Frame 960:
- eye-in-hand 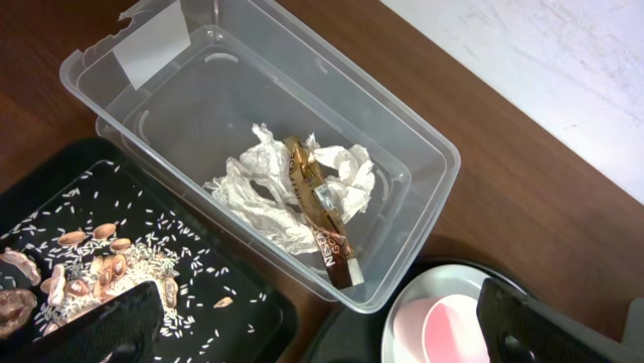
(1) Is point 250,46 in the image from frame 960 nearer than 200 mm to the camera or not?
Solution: no
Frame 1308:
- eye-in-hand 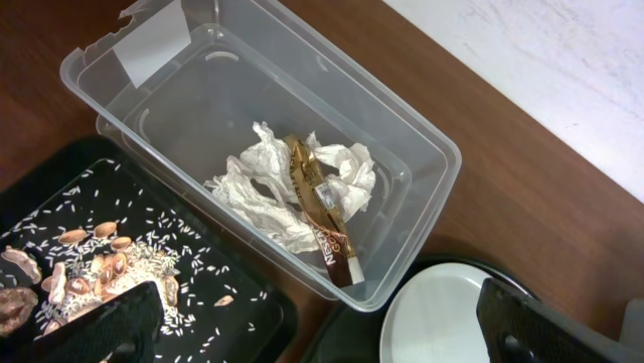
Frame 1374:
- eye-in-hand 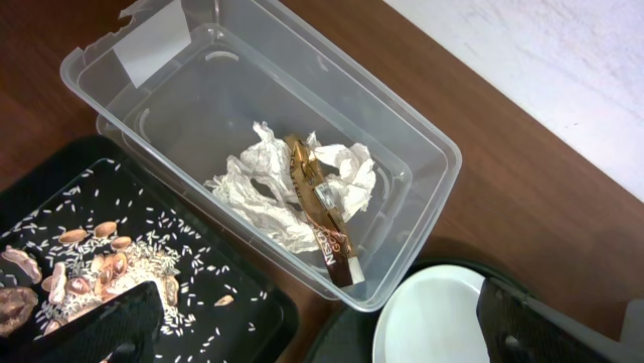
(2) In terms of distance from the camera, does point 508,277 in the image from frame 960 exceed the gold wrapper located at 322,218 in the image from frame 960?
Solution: yes
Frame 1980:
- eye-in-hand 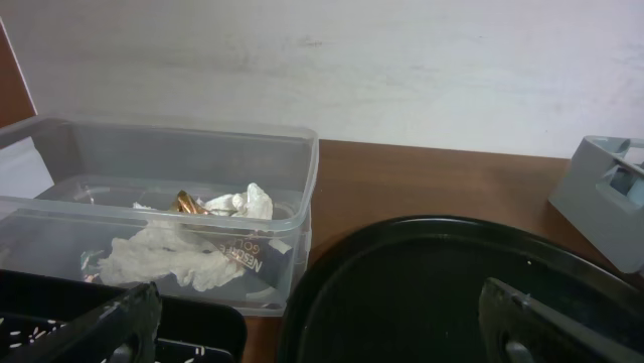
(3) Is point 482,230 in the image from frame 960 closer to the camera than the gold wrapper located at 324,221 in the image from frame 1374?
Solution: no
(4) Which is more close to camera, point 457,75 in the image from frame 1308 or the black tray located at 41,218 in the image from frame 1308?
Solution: the black tray located at 41,218 in the image from frame 1308
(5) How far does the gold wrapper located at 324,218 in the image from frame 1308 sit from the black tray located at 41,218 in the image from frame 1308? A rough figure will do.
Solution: approximately 268 mm
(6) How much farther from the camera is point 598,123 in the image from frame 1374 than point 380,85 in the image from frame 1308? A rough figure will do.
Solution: 127 mm
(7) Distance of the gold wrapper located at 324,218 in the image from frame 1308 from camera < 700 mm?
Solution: yes
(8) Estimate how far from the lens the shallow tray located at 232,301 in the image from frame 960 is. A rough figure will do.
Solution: approximately 327 mm
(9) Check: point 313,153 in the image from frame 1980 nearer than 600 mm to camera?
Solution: yes
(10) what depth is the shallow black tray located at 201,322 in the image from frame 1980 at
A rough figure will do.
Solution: approximately 243 mm
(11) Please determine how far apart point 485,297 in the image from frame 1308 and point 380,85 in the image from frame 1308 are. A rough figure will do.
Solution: approximately 271 mm
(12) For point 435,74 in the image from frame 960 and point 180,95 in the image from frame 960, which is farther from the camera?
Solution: point 435,74 in the image from frame 960
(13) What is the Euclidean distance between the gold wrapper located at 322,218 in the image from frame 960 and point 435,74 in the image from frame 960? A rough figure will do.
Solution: approximately 297 mm
